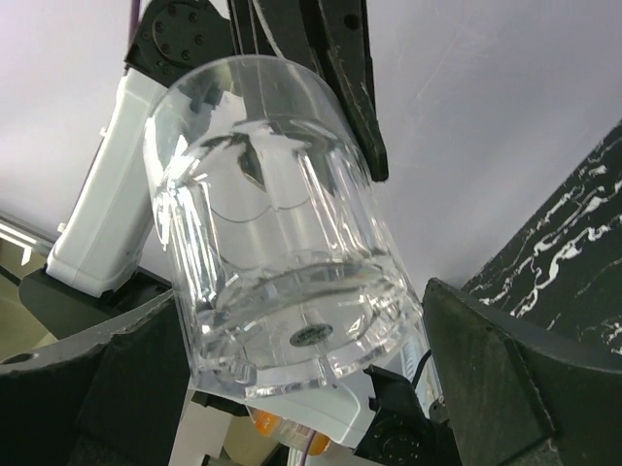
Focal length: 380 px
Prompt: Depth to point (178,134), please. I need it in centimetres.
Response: Roughly 11.2 centimetres.

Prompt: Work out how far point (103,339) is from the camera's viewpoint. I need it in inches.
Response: I'd estimate 3.4 inches.

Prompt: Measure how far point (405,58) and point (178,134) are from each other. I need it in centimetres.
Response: Just about 47.9 centimetres.

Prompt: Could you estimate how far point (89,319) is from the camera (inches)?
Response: Looks like 12.1 inches.

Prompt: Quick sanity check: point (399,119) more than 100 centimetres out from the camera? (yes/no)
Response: No

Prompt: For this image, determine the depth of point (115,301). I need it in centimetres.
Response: The camera is 33.3 centimetres from point (115,301).

